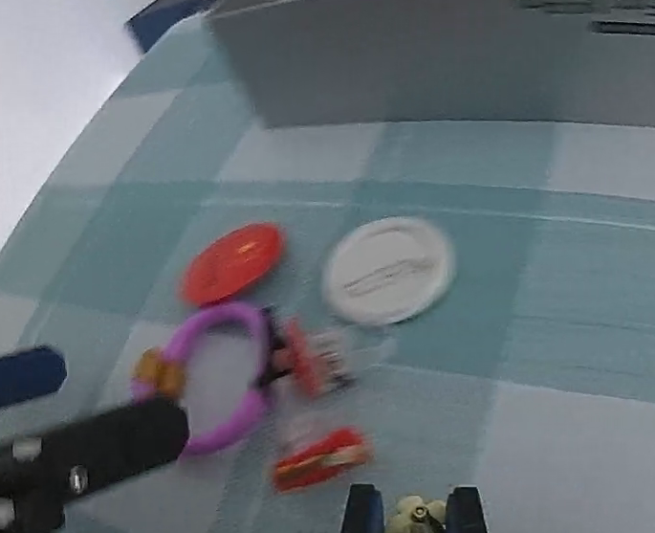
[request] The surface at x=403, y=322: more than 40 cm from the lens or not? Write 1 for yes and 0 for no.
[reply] 0
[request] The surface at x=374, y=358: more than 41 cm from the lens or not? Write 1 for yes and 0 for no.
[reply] 0
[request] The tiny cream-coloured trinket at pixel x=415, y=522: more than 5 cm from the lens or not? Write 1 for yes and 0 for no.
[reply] 1
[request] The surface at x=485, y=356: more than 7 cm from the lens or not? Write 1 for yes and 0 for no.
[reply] 1
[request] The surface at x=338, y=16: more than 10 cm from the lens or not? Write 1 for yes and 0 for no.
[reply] 1
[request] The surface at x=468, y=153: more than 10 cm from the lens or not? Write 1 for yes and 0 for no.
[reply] 1
